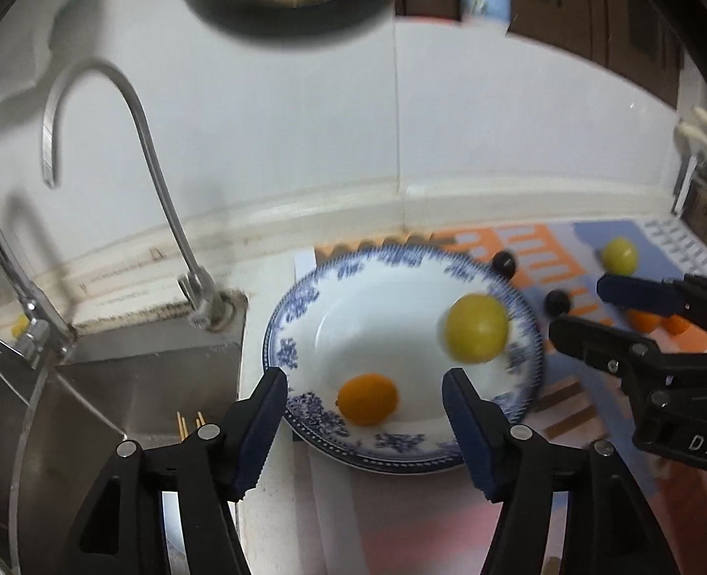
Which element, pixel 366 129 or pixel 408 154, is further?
pixel 408 154

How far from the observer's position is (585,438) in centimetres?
14.5

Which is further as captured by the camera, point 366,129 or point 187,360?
point 366,129

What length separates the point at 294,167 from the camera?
0.301 meters

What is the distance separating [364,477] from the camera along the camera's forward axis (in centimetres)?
15.5

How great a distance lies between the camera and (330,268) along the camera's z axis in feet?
0.956

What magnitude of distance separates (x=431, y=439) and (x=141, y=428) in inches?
9.64

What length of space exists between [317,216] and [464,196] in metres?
0.176

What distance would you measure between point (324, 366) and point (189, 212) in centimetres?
23.9

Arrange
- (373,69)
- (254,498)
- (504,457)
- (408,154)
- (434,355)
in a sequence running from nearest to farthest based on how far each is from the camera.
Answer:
(504,457) → (254,498) → (434,355) → (373,69) → (408,154)

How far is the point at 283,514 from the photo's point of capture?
0.457 ft

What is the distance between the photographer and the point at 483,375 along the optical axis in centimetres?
19.5

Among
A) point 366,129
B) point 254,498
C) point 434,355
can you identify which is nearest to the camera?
point 254,498

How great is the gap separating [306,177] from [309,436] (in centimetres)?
25.4

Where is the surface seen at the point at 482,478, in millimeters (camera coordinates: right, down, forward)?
(35, 52, 66)

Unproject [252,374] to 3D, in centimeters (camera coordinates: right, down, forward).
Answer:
(-8.0, 6.8, 22.2)

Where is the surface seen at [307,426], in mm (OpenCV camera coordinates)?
(-29, 85, 171)

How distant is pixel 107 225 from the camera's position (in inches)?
11.30

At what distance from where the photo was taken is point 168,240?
1.025ft

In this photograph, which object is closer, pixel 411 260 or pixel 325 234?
pixel 411 260

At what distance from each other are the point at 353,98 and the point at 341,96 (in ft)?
0.040

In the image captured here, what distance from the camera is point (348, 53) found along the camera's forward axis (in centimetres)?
22.8

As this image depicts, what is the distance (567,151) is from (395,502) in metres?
0.459
